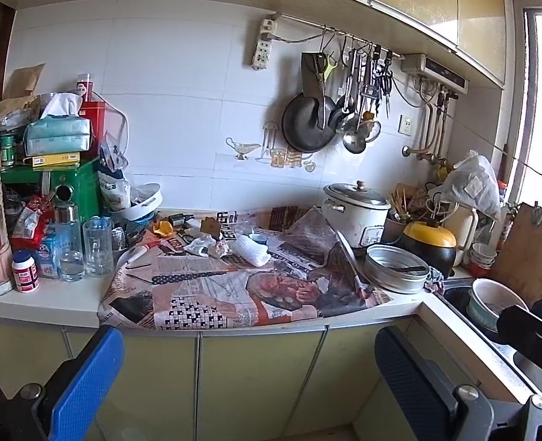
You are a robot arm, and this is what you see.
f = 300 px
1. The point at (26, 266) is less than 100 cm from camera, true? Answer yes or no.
Yes.
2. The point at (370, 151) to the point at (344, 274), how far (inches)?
Approximately 23.2 in.
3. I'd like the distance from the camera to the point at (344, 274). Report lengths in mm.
Estimated at 830 mm.
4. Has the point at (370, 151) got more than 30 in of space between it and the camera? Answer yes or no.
Yes.
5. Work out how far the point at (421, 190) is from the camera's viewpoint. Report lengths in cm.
The camera is 126.4 cm from the point at (421, 190).
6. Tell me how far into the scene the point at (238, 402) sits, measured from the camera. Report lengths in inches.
The camera is 29.3 in from the point at (238, 402).
